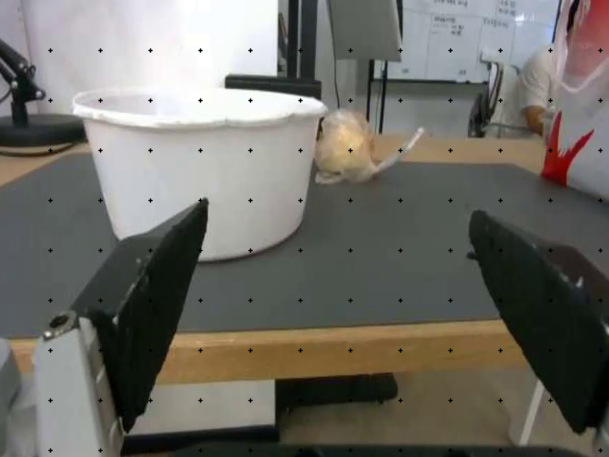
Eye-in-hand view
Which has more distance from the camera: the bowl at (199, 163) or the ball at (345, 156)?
ball
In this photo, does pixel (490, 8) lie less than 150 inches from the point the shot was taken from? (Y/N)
Y.
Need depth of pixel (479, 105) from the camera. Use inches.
92.7
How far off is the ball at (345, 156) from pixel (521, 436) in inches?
42.8
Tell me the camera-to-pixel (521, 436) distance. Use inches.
43.7
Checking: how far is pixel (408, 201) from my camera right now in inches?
17.5
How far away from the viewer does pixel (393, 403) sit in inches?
49.8
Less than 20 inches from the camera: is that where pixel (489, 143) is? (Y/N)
N.
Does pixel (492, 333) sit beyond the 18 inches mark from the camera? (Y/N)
N.
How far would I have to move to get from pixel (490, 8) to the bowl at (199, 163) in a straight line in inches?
132.9
